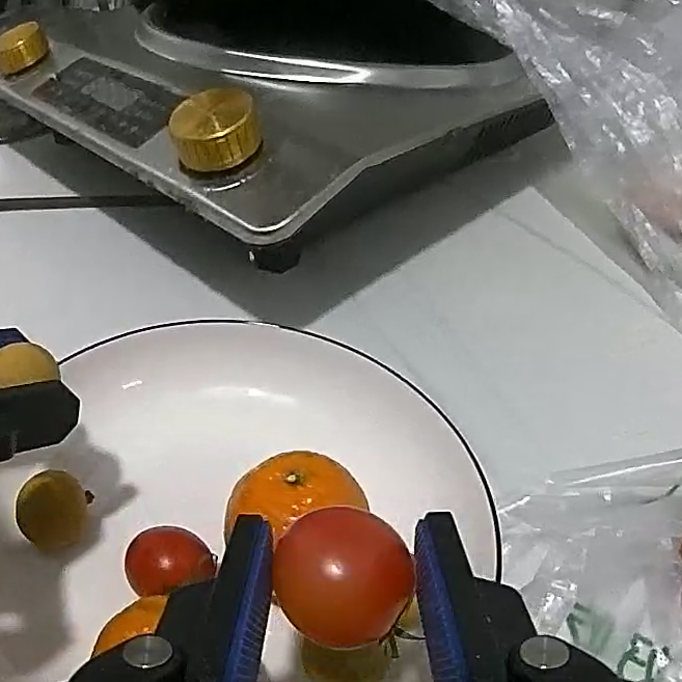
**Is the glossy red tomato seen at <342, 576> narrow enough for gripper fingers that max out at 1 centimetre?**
No.

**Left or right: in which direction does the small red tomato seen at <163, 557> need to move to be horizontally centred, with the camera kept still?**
Right.

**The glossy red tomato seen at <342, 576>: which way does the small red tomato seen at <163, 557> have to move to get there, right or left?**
Right.

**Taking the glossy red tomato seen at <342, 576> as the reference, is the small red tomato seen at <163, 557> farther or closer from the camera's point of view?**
Farther.

